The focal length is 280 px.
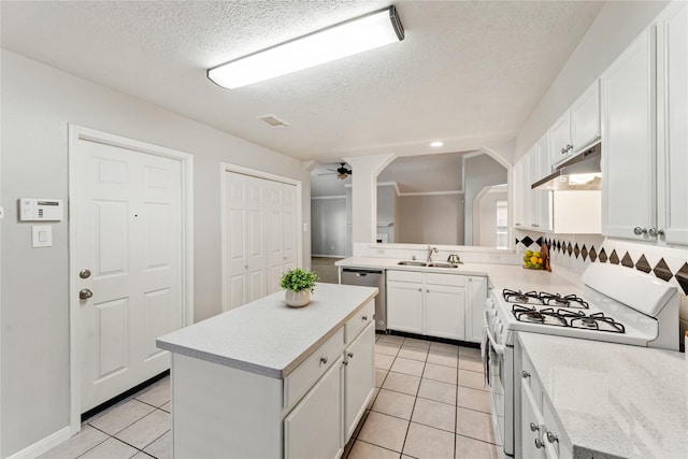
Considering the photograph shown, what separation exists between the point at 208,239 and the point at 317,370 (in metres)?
2.10

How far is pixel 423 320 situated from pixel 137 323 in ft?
9.10

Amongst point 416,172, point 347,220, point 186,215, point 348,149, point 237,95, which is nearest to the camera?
point 237,95

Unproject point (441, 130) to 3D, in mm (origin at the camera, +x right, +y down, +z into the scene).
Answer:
(1054, -1072, 3033)

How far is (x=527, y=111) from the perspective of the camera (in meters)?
2.50

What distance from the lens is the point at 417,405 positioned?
83.1 inches

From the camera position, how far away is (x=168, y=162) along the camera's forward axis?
2527mm

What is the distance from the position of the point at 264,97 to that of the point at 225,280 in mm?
1931

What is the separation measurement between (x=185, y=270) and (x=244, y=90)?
1.70 metres

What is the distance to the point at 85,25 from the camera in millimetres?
1417

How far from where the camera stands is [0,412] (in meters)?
1.54

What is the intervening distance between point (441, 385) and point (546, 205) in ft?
5.44

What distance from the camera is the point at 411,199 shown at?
7.80 metres

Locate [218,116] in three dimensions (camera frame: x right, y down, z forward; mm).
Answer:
(-1174, -1058, 2625)

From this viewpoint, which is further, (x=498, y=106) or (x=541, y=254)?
(x=541, y=254)

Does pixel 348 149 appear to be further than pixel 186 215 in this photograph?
Yes

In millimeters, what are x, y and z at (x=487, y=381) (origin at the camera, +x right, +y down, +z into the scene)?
(990, 1045, 1931)

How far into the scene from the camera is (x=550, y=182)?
1718mm

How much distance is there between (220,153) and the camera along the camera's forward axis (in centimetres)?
301

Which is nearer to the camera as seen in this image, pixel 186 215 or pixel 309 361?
pixel 309 361

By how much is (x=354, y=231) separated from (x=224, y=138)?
2.11 m

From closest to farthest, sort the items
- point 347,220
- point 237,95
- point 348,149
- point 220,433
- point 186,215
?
point 220,433 → point 237,95 → point 186,215 → point 348,149 → point 347,220

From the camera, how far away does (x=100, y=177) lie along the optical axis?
2.06 meters
